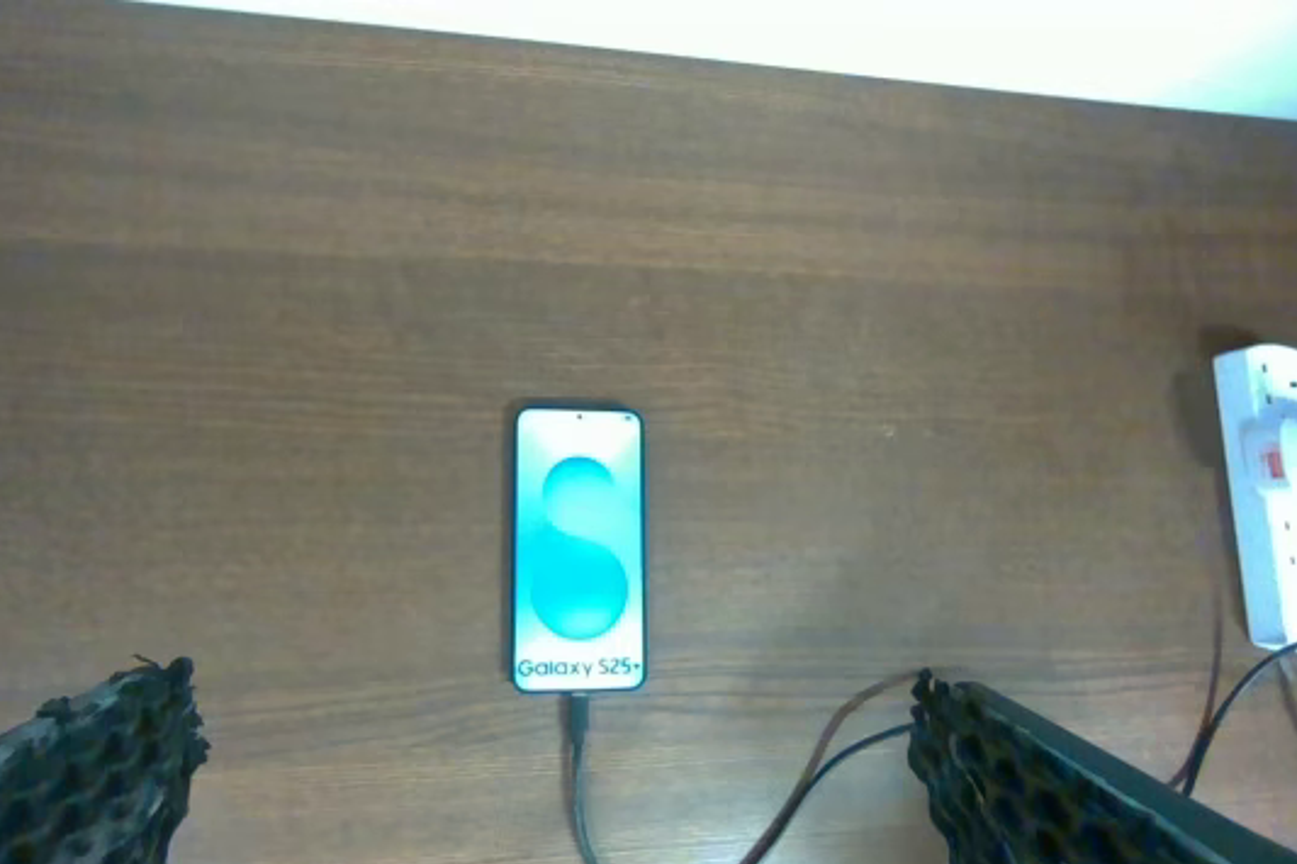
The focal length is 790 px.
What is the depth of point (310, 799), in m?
0.407
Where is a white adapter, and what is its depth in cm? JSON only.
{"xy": [1288, 453], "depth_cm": 49.9}
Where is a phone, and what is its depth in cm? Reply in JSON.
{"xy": [580, 478], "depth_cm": 45.2}
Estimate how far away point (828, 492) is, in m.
0.491
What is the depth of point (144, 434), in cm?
42.0
